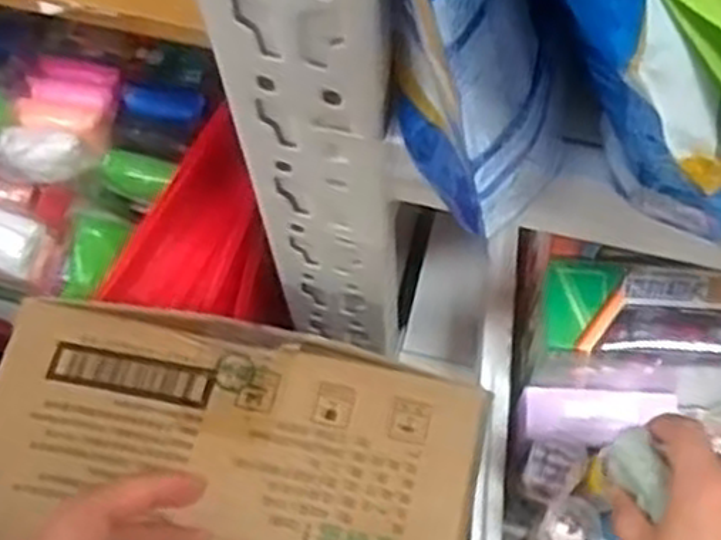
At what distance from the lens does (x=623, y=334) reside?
1.963 feet

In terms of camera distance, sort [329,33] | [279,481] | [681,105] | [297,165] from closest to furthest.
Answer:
1. [681,105]
2. [329,33]
3. [297,165]
4. [279,481]

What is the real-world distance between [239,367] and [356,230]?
4.50 inches

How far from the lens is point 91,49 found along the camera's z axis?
70.9 centimetres

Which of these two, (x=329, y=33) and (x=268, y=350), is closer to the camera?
(x=329, y=33)

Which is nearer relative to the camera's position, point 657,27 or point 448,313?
point 657,27

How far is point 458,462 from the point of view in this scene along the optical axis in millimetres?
566

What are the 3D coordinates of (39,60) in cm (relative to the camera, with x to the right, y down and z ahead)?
(-22.4, -14.6, 71.7)

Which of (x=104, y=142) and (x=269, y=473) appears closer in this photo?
(x=269, y=473)

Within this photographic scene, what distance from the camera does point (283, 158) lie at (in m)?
0.504

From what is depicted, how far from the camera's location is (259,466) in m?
0.570

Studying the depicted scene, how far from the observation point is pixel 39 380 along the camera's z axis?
0.596 meters

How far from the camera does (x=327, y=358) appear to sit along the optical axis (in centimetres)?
60.0

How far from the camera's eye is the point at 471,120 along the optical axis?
341 mm

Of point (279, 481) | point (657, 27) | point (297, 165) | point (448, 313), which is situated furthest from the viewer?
point (448, 313)

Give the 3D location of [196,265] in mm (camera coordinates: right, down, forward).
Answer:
(-109, -3, 673)

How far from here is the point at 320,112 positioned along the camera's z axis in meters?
0.458

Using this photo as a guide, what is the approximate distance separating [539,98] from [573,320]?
22.4 cm

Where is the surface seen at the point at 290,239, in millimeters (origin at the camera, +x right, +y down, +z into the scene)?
(-41, -18, 601)

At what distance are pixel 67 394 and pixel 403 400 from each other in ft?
0.652

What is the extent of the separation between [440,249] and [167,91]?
256 millimetres

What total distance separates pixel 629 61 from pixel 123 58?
510 millimetres
